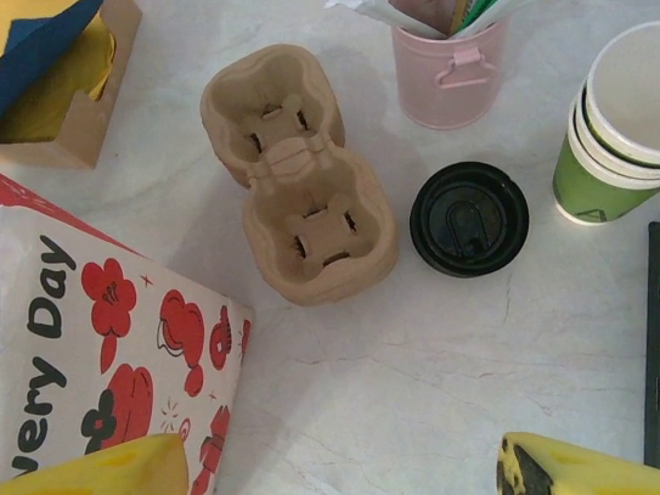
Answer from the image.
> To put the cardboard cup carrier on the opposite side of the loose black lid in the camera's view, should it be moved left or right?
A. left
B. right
B
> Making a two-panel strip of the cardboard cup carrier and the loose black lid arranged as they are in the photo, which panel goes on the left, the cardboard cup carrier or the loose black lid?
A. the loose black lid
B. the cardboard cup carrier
B
